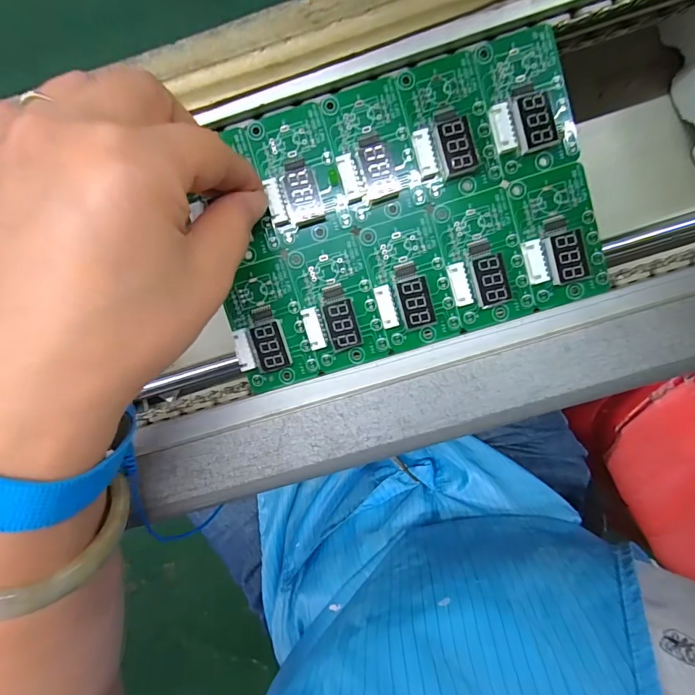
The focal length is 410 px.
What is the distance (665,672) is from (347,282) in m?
0.200

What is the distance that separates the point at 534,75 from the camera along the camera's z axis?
0.186m

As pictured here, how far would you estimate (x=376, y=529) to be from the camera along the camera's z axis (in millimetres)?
313

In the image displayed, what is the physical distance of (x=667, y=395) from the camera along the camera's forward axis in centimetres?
50.6

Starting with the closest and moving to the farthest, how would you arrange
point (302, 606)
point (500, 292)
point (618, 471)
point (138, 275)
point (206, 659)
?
point (138, 275)
point (500, 292)
point (302, 606)
point (618, 471)
point (206, 659)

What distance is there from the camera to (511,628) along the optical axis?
0.554ft

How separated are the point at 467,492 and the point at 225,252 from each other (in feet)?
0.882

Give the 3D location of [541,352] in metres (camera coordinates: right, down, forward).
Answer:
(0.091, 0.003, 0.189)

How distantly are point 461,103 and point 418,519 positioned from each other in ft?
0.915

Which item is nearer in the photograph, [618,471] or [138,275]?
[138,275]

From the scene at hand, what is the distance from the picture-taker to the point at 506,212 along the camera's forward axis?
19.3 centimetres

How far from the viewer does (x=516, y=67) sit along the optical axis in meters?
0.186

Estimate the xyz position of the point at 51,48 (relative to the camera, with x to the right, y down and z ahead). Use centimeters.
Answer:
(-20.6, -20.9, 28.3)

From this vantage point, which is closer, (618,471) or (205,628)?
(618,471)

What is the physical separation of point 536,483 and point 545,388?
0.181m

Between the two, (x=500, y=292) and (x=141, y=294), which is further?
(x=500, y=292)

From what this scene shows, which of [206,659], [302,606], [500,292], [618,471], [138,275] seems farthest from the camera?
[206,659]

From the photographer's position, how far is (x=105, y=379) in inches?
4.58

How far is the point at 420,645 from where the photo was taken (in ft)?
0.530

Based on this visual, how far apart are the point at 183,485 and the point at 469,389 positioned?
0.148 metres

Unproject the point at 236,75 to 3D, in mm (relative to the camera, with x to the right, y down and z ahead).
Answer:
(-49, -120, 178)

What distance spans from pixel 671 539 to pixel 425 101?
2.086 ft

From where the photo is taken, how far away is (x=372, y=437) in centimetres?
19.6
